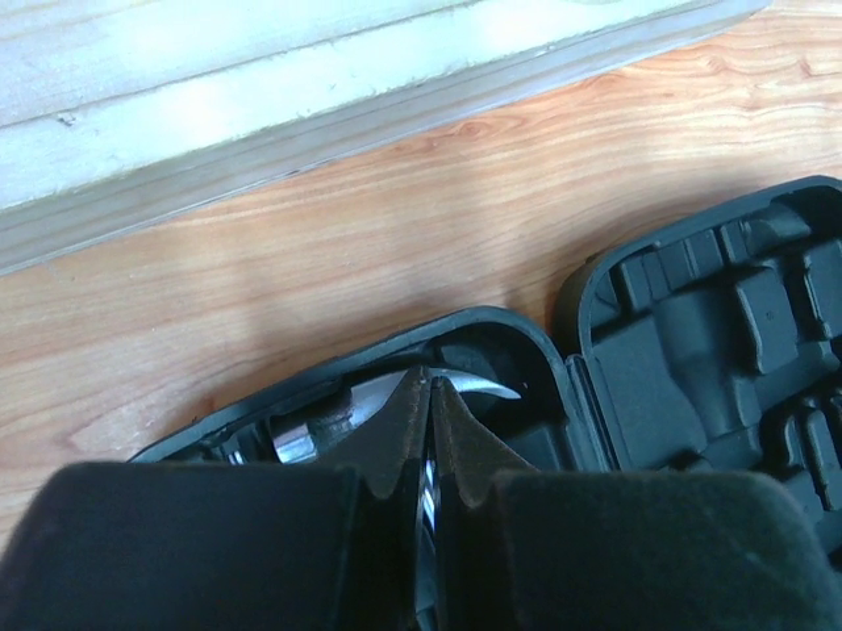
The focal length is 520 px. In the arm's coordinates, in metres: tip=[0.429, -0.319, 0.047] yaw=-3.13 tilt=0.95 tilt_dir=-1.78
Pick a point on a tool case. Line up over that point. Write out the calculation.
Tool case: pixel (691, 354)
Where the gripper would land: (399, 376)
Offset right in the picture ≈ 0.112 m
Offset up in the picture ≈ 0.010 m
Picture right, in the arm's axes = (cos(yaw), sin(yaw)) = (cos(-3.13), sin(-3.13)) = (-1.000, -0.012)
Picture up, in the arm's axes = (-sin(yaw), cos(yaw)) = (0.012, -1.000)
Move = offset right × picture right + offset up × picture up = 0.112 × (-1.000, -0.012) + 0.010 × (0.012, -1.000) = (-0.112, -0.011) m
New position = tip + move = (0.429, -0.319) + (-0.112, -0.011) = (0.317, -0.330) m
Length of the move = √((-0.112)² + (-0.011)²) = 0.113 m
Lined up before the move (within 0.02 m)? 0.113 ≥ 0.02, so no
